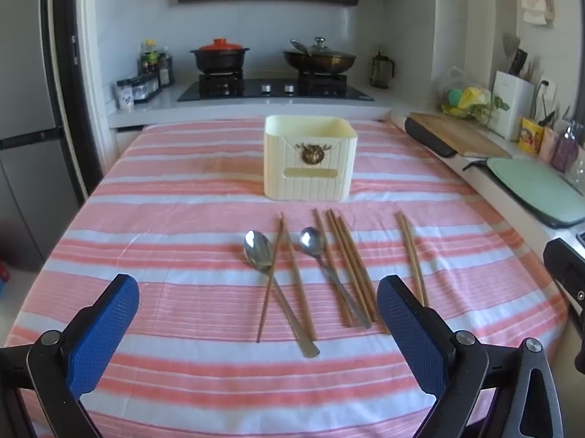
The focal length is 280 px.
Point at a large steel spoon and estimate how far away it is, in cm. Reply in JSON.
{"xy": [258, 253], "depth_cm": 38.1}
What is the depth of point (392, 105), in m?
0.956
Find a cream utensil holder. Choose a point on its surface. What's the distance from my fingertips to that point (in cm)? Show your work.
Where the fingertips would meet: at (256, 270), depth ≈ 13.1 cm
Cream utensil holder: at (309, 152), depth ≈ 46.4 cm
Forward = object depth - fingertip depth = 46.4 - 13.1 = 33.3 cm
Right of the fingertips ≈ 8.7 cm
Down from the fingertips ≈ -10.8 cm
Distance = √(forward² + right² + down²) = √(33.3² + 8.7² + (-10.8)²) = 36.1 cm
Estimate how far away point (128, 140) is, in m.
0.950
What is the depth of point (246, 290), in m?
0.345
